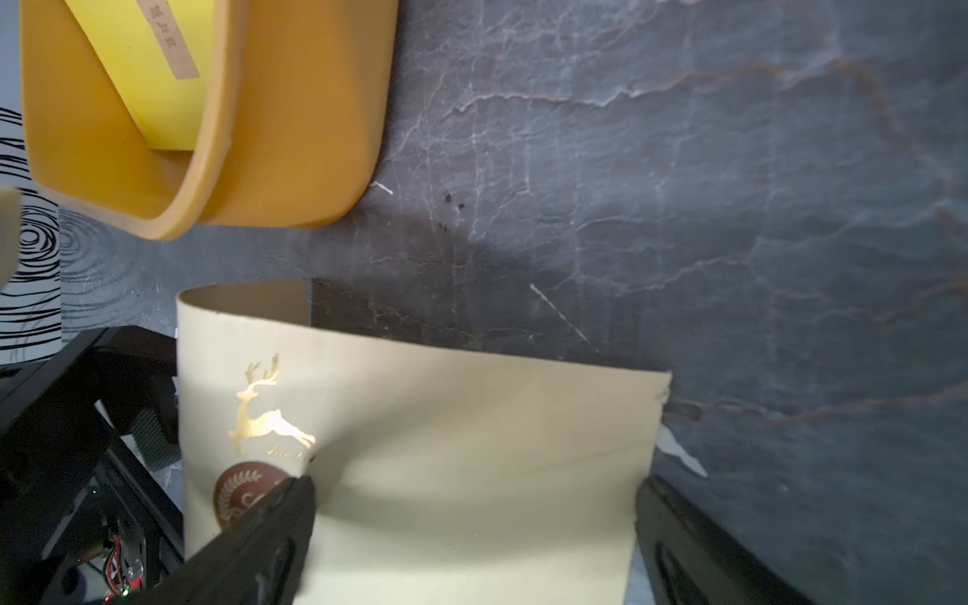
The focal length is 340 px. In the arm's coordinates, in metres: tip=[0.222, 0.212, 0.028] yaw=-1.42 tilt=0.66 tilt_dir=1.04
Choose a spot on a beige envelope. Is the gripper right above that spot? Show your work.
Beige envelope: pixel (445, 444)
Spot straight below the gripper: (476, 494)
Gap right in the image: about -0.006 m
Gap up in the image: about 0.015 m
Image right, in the arm's axes = (cos(yaw), sin(yaw)) = (cos(-1.42), sin(-1.42)) = (0.150, -0.989)
Image up, in the arm's axes = (-sin(yaw), cos(yaw)) = (0.989, 0.150)
Move = gap right * image right + gap up * image up = -0.006 * (0.150, -0.989) + 0.015 * (0.989, 0.150) = (0.014, 0.008) m
Goal = tip + move = (0.222, 0.212) + (0.014, 0.008) = (0.236, 0.220) m
Distance to move = sqrt(0.014^2 + 0.008^2) = 0.016 m
Lined up (within 0.02 m)? 0.016 < 0.02, so yes
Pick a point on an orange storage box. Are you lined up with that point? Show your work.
Orange storage box: pixel (294, 130)
Spot straight below the gripper: (476, 494)
Gap right in the image: about -0.061 m
Gap up in the image: about 0.099 m
Image right, in the arm's axes = (cos(yaw), sin(yaw)) = (cos(-1.42), sin(-1.42)) = (0.150, -0.989)
Image up, in the arm's axes = (-sin(yaw), cos(yaw)) = (0.989, 0.150)
Move = gap right * image right + gap up * image up = -0.061 * (0.150, -0.989) + 0.099 * (0.989, 0.150) = (0.089, 0.075) m
Goal = tip + move = (0.222, 0.212) + (0.089, 0.075) = (0.311, 0.287) m
Distance to move = sqrt(0.089^2 + 0.075^2) = 0.116 m
Lined up (within 0.02 m)? 0.116 >= 0.02, so no
